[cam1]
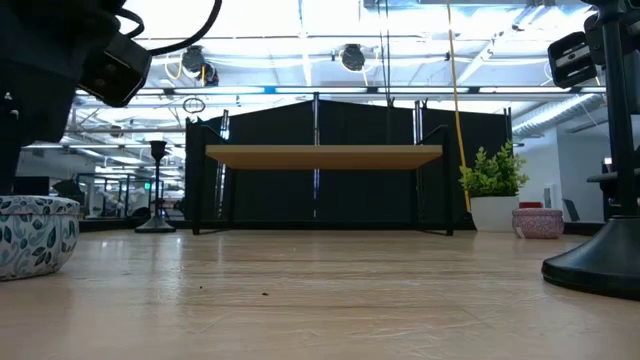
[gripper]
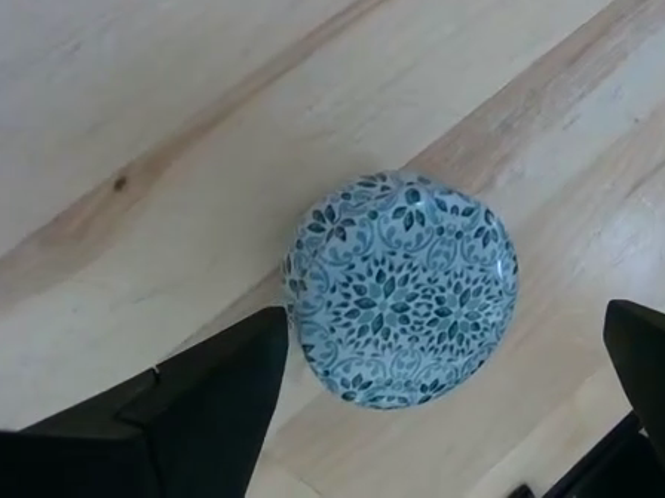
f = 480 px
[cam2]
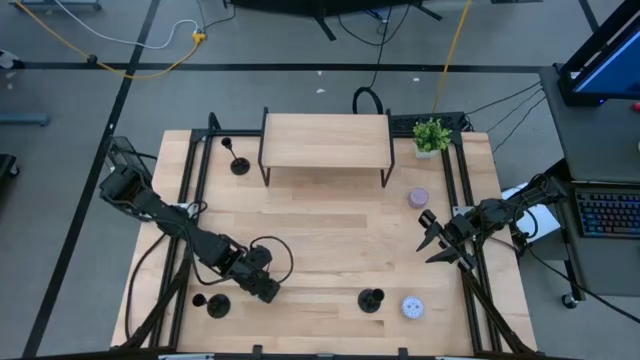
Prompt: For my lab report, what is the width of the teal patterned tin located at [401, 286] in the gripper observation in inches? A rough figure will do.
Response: Around 2 in.

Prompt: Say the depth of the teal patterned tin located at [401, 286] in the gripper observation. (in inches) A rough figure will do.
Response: Around 5 in.

